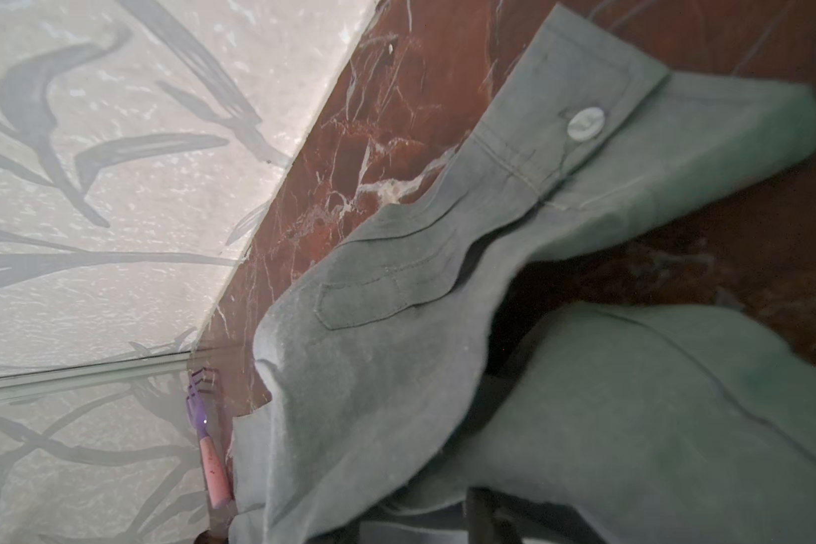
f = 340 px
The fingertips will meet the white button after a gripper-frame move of 64 mm to the right, 87 mm up and 68 mm forward.
